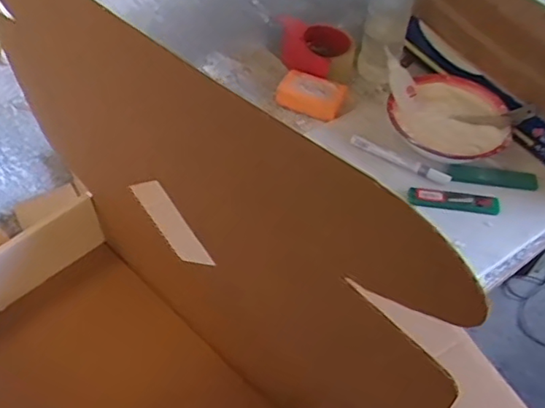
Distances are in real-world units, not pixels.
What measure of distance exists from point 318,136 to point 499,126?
9.46 inches

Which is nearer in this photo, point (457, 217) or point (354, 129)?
point (457, 217)

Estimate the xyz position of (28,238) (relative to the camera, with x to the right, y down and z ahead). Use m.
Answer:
(-0.259, 0.037, 0.604)

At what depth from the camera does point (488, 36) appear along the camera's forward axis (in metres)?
0.75

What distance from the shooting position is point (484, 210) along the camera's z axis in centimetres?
71.5

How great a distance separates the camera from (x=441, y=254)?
226 mm

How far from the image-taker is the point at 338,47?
2.875 feet

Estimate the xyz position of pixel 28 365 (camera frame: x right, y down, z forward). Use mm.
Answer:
(-244, 161, 567)

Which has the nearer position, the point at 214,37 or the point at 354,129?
the point at 354,129

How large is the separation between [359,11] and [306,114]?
10.50 inches

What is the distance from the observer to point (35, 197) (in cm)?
72.1

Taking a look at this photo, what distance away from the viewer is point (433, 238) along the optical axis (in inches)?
8.83

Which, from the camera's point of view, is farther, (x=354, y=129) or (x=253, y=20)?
(x=253, y=20)

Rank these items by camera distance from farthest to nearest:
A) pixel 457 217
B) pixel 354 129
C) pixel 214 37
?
1. pixel 214 37
2. pixel 354 129
3. pixel 457 217

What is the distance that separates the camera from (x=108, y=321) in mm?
589

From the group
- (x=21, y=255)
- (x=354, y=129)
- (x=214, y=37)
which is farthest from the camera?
(x=214, y=37)

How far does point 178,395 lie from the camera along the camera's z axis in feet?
1.84

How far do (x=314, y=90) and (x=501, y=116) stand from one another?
0.26 m

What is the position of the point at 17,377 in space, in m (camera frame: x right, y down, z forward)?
(-0.251, 0.171, 0.561)

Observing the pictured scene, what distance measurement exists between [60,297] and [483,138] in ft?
1.82

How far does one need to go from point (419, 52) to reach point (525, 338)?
2.891ft

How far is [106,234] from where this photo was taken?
63.8 cm
